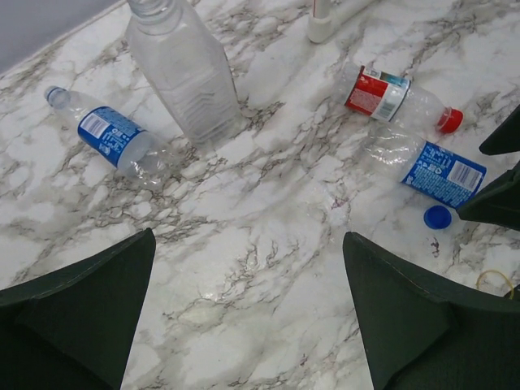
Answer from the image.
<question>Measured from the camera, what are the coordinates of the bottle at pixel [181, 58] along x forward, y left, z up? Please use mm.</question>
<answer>[299, 77, 132]</answer>
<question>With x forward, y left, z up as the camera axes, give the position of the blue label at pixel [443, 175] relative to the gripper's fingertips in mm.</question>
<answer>[225, -221, 47]</answer>
